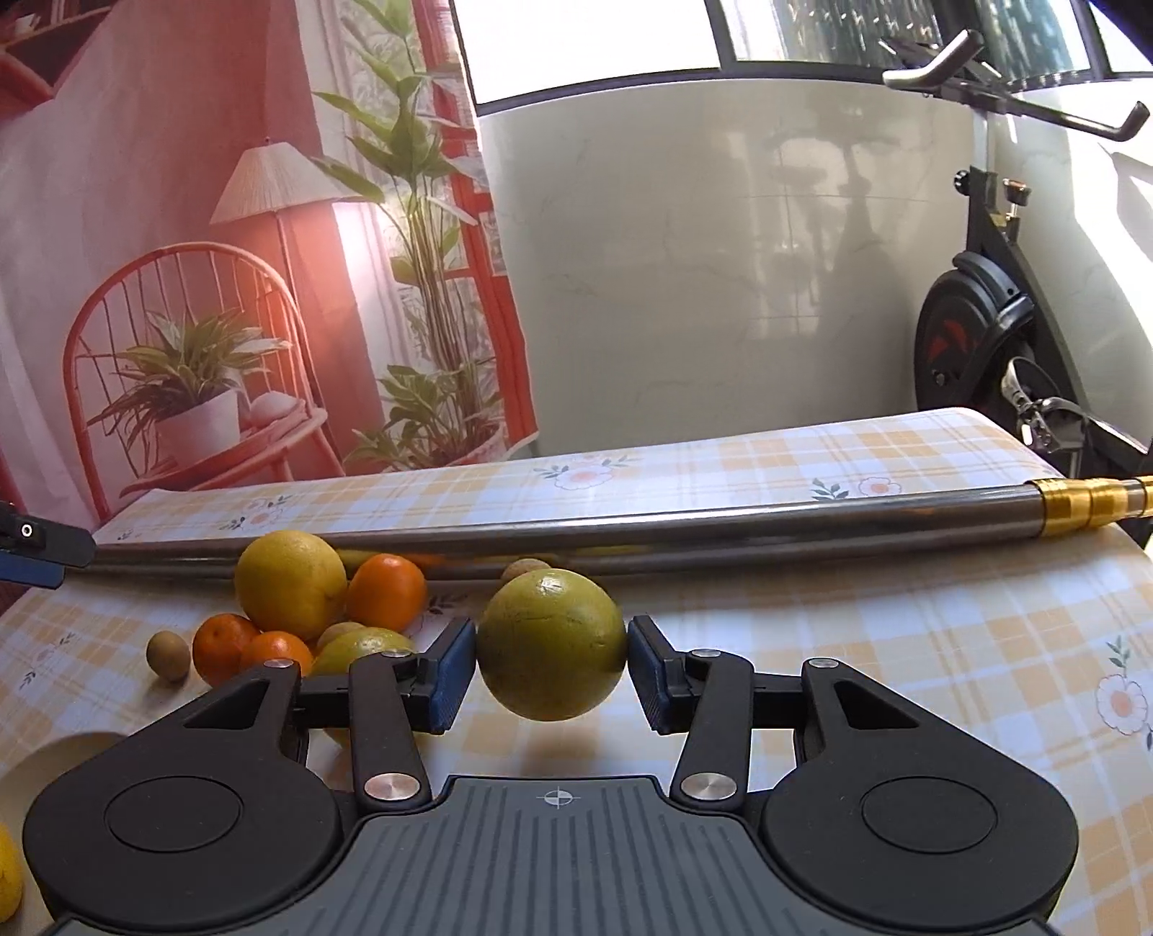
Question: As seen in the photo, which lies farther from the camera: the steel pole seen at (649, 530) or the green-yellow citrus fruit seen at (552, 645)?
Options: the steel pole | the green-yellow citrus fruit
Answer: the steel pole

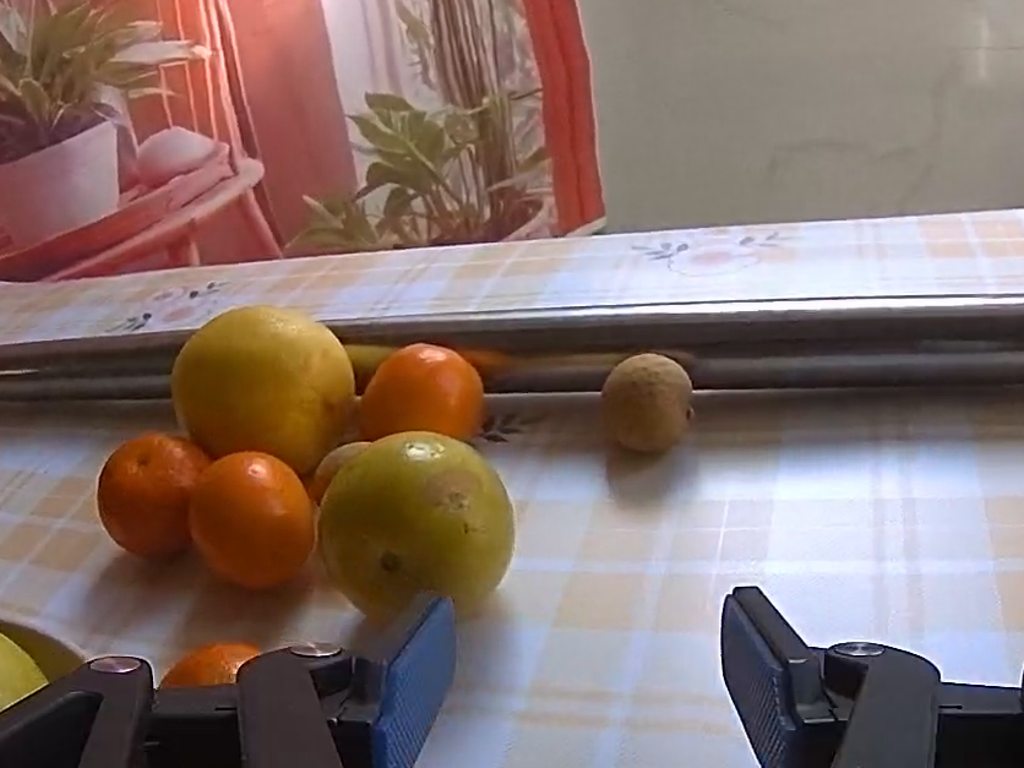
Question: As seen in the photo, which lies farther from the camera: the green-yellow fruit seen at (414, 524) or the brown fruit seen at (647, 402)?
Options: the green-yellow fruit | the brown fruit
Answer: the brown fruit

